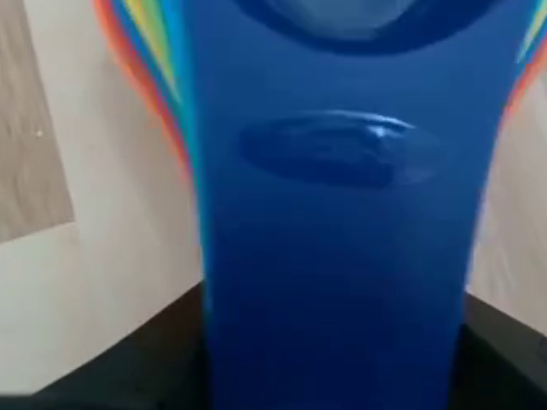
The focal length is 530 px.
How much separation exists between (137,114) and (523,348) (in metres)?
0.111

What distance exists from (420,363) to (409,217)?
0.071ft

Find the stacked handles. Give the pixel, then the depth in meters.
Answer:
(334, 235), 0.069 meters

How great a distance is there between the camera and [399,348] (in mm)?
73

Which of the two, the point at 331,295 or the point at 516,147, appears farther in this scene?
the point at 516,147

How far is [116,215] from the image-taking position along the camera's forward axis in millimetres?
140

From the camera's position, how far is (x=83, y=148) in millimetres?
143

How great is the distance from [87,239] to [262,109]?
8.7 cm

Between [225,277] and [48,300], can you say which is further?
[48,300]

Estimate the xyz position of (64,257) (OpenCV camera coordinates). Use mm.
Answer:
(-55, 14, 138)

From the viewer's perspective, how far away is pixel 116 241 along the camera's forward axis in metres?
0.138

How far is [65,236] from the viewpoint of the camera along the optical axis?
0.457ft

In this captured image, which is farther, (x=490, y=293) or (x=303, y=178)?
(x=490, y=293)

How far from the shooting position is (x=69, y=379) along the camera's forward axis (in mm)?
63

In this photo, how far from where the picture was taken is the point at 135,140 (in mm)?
143

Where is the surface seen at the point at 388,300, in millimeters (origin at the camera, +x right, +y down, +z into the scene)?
(15, 13, 71)

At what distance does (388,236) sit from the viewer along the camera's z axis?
0.226 feet
